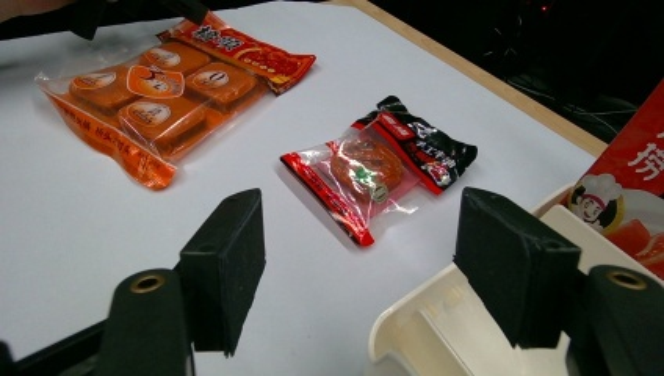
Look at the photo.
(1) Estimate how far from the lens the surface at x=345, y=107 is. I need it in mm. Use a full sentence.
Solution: The depth of the surface at x=345, y=107 is 378 mm.
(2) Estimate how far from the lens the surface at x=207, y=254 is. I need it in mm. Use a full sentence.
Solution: The depth of the surface at x=207, y=254 is 66 mm.
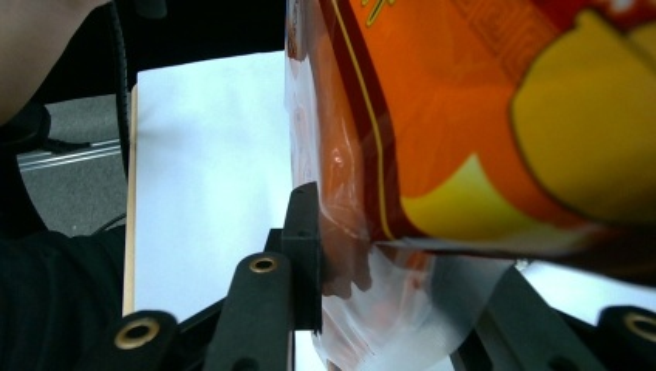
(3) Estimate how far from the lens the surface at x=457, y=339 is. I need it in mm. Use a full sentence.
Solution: The depth of the surface at x=457, y=339 is 67 mm.
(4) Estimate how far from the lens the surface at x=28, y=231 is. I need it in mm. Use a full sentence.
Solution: The depth of the surface at x=28, y=231 is 491 mm.
